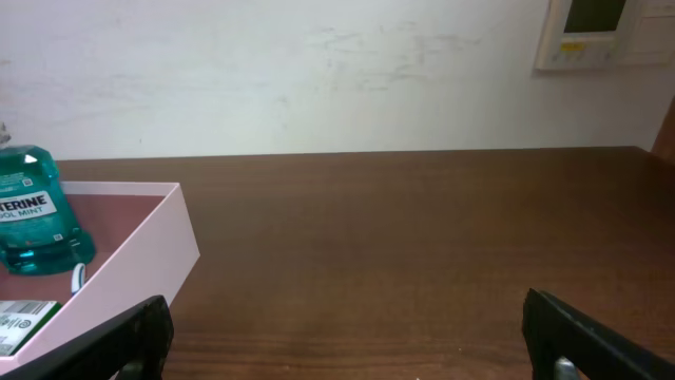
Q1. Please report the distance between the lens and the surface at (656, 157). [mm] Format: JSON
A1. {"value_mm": 586}

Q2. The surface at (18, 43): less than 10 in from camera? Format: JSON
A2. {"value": false}

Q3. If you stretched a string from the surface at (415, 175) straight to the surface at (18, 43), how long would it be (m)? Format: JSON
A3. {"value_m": 0.66}

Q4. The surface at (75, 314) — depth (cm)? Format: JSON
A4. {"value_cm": 21}

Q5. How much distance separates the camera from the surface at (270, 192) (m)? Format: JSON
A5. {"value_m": 0.50}

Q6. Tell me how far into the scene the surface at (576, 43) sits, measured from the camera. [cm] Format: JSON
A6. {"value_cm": 53}

